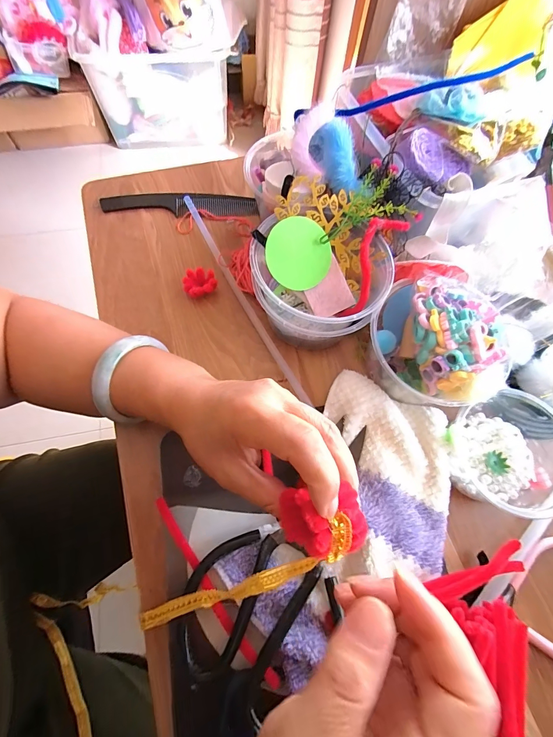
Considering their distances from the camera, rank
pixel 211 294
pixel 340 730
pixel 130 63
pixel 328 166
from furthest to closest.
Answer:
pixel 130 63 → pixel 211 294 → pixel 328 166 → pixel 340 730

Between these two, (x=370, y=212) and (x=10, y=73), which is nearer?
(x=370, y=212)

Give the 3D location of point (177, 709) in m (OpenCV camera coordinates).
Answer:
(-0.065, 0.226, 0.220)

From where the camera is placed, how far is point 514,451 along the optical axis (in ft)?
0.897

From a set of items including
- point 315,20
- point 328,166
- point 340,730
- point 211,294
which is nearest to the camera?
point 340,730

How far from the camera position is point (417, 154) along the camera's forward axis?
0.283 meters

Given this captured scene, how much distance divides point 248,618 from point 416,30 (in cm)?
52.9

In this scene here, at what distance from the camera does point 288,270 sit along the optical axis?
27.7 centimetres

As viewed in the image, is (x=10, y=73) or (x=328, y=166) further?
(x=10, y=73)

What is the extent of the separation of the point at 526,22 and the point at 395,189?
9.89 inches

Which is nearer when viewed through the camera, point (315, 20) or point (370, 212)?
point (370, 212)

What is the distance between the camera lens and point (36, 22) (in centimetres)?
107.2

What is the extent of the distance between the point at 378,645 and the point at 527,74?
513mm

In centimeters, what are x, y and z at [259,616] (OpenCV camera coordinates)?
(-1.2, 17.1, 22.8)

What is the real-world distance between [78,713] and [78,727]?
0.46 inches

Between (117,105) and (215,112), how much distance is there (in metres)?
0.388

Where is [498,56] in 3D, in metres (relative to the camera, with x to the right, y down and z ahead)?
(0.228, -0.321, 0.340)

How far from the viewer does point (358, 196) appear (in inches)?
11.18

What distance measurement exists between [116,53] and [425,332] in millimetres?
1456

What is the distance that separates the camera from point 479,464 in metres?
0.270

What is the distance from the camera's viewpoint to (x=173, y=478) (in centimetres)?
27.0

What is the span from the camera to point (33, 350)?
25.5cm

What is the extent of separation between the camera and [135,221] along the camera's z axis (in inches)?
14.68
